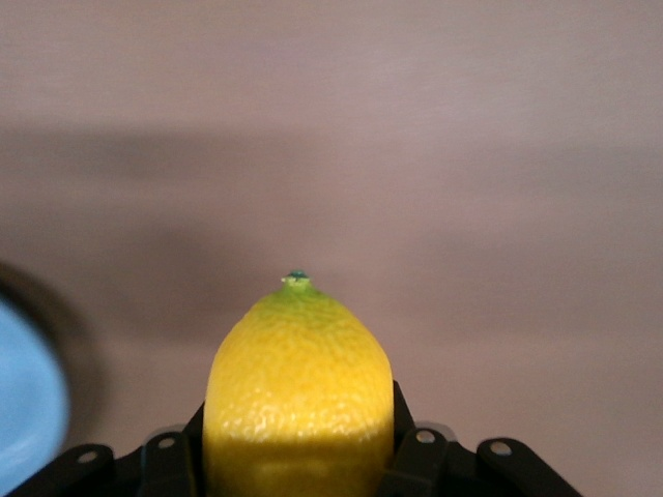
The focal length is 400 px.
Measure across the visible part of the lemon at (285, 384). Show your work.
Real span ≈ 5.3 cm
Endpoints: (208, 384), (392, 384)
Span in the image = 392 - 208 = 184 px
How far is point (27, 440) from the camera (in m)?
0.29
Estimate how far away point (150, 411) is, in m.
0.31
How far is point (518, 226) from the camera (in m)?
0.29
